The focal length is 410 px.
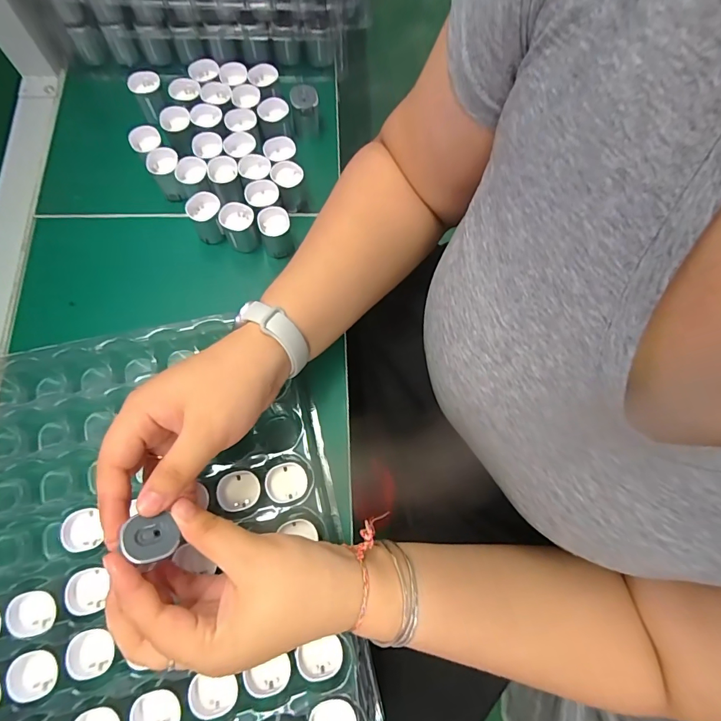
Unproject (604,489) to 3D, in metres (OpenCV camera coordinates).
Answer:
(0.128, 0.068, 0.213)

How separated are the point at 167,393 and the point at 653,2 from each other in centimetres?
27.0

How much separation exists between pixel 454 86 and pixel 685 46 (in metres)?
0.113

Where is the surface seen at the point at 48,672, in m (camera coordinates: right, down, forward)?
(-0.209, 0.209, 0.261)

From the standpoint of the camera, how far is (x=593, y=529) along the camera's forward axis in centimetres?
22.4

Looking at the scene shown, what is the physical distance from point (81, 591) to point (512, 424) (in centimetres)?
31.1

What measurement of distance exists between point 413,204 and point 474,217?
0.314 feet

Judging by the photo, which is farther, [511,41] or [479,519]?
[479,519]

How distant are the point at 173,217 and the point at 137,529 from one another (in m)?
0.309

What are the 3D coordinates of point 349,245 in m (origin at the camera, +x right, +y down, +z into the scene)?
(-0.009, -0.085, 0.305)

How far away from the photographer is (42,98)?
44.4 centimetres

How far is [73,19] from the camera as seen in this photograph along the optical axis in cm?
42.4

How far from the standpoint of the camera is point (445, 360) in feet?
0.865

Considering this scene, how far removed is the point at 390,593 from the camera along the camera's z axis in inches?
9.57

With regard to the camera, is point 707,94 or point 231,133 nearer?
point 707,94

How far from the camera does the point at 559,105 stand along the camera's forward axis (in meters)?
0.175

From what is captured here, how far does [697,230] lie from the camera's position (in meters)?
0.149

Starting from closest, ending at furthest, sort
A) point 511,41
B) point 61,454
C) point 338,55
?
point 511,41, point 61,454, point 338,55

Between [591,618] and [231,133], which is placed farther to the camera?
[231,133]

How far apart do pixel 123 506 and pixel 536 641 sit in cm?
25.9

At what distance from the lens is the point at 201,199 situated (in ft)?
1.239

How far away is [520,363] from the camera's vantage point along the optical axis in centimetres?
22.3

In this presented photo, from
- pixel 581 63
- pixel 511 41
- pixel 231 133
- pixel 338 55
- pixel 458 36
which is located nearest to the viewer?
pixel 581 63
